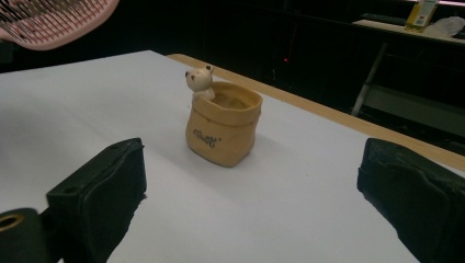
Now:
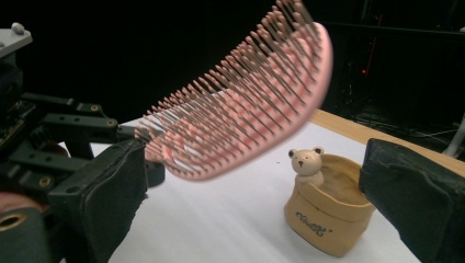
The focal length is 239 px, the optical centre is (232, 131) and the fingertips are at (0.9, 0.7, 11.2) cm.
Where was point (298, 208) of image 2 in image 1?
[195, 126]
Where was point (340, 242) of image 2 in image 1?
[229, 150]
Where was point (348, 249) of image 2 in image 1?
[238, 159]
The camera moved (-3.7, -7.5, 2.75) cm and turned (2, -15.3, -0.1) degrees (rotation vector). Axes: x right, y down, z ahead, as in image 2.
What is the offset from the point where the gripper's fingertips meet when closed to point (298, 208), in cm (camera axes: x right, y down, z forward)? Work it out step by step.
Match in image 1: (195, 126)
Lens distortion: small
Corrected for the turn = (195, 126) rotated by (-2, 15.3, 0.1) degrees = (259, 134)
Parallax in y = 134 − 208 = -74 px
Pixels from centre = 134 − 131 = 3 px
Depth = (focal length × move down − pixels from centre × move ahead) / parallax = (239 × (-7.5) − 3 × 2.75) / (-74) = (-1792.5 − 8.25) / (-74) = -1800.75 / (-74) = 24.3 cm
Right of the camera = (x − centre x) × depth / focal length = (298 − 232) × 24.3 / 239 = 6.7 cm
Down from the camera = (y − centre y) × depth / focal length = (208 − 131) × 24.3 / 239 = 7.8 cm
Offset = (right, down, depth) − fingertips = (6.7, 7.8, 24.3) − (0.9, 0.7, 11.2) = (5.8, 7.1, 13.1) cm
If I closed now, would that point be between the fingertips? no
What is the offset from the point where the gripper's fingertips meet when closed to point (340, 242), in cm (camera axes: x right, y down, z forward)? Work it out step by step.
Match in image 1: (229, 150)
Lens distortion: small
Corrected for the turn = (229, 150) rotated by (-2, 15.3, 0.1) degrees = (294, 159)
Parallax in y = 159 − 242 = -83 px
Pixels from centre = 159 − 131 = 28 px
Depth = (focal length × move down − pixels from centre × move ahead) / parallax = (239 × (-7.5) − 28 × 2.75) / (-83) = (-1792.5 − 77) / (-83) = -1869.5 / (-83) = 22.5 cm
Right of the camera ≈ 10.3 cm
Down from the camera ≈ 10.6 cm
Offset = (right, down, depth) − fingertips = (10.3, 10.6, 22.5) − (0.9, 0.7, 11.2) = (9.4, 9.9, 11.3) cm
If I closed now, would that point be between the fingertips? no
